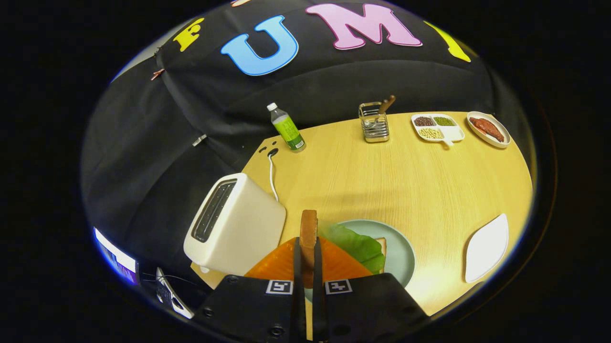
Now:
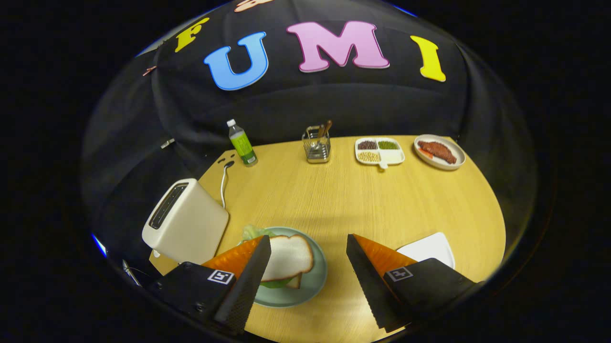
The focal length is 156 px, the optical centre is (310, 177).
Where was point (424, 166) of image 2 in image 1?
[481, 143]
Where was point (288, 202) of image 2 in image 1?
[357, 188]
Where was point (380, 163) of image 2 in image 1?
[444, 140]
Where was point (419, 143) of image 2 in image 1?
[471, 119]
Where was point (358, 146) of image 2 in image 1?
[415, 123]
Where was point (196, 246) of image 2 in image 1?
[251, 251]
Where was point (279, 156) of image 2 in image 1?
[330, 138]
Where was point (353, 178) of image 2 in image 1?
[420, 157]
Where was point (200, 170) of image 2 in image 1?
[239, 163]
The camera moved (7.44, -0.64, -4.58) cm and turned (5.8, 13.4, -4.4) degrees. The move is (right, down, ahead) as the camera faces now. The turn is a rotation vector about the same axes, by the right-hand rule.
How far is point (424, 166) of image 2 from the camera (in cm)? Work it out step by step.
In image 1: (481, 143)
Lens distortion: too large to triangulate
Estimated depth: about 39.2 cm
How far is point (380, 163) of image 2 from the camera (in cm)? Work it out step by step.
In image 1: (444, 140)
Lens distortion: too large to triangulate
Estimated depth: about 41.7 cm
